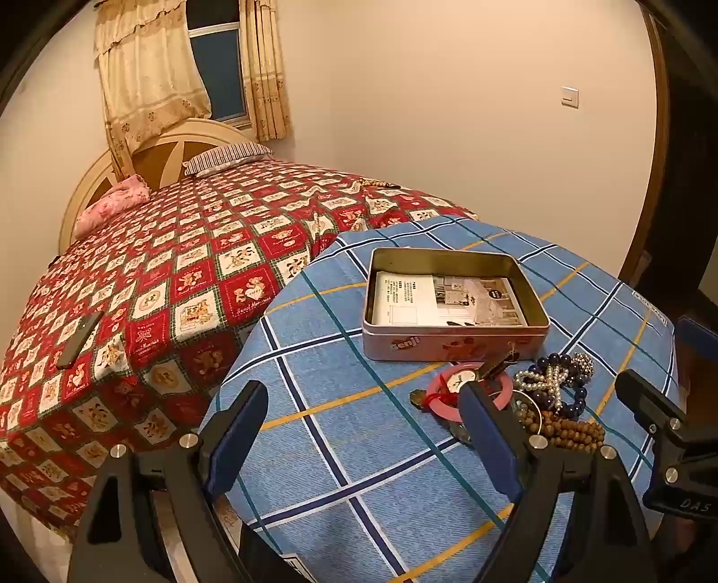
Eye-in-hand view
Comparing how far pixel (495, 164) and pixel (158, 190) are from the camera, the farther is pixel (158, 190).
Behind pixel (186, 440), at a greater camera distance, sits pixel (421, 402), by 17 cm.
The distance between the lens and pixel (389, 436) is 21 cm.
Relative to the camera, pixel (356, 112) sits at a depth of 178 cm.
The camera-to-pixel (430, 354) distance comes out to 27 cm.
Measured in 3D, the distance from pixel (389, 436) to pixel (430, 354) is 9 cm.
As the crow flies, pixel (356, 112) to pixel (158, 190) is 164 cm.
